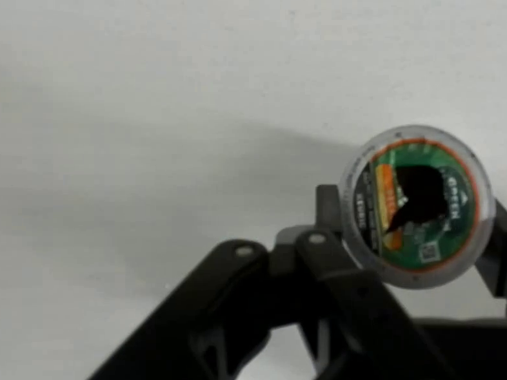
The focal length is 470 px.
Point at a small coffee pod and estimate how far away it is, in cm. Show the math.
Position in the image: (433, 240)
Edge pixels: (353, 162), (481, 253)
Span in pixels = √((481 - 353)² + (253 - 162)²) = 157 px
Real span ≈ 4.8 cm
Depth = focal length × real span / span in pixels = 470 × 4.8 / 157 = 14.4 cm
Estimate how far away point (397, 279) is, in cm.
14.4
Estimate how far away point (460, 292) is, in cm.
20.5
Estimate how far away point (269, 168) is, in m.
0.211
